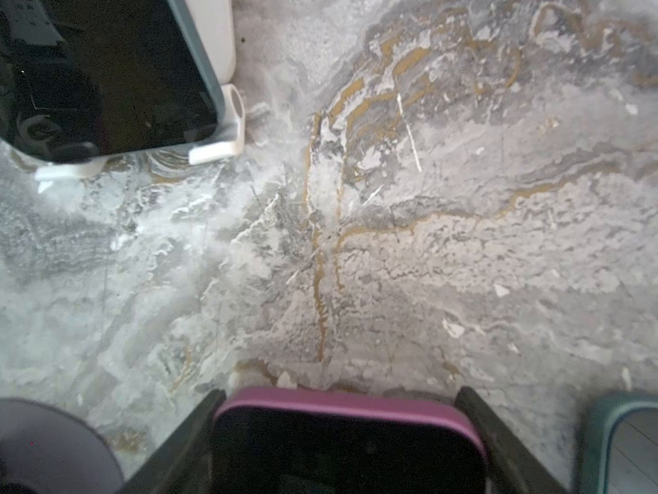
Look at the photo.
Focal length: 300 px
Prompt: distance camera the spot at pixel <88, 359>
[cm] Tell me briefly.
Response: Around 11.5 centimeters.

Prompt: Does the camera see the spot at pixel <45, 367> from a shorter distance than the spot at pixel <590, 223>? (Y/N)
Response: N

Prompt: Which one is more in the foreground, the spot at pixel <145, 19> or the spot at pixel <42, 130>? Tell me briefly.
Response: The spot at pixel <145, 19>, by the look of it.

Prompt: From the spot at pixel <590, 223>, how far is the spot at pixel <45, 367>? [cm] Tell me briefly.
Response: 19.7 centimeters

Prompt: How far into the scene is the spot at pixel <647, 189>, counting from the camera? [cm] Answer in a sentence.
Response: It's roughly 9.2 centimeters from the lens.

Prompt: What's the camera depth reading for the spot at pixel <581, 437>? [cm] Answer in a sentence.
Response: I'd estimate 9.4 centimeters.

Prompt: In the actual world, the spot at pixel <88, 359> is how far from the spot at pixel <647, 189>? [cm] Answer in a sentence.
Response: I'd say 19.9 centimeters.

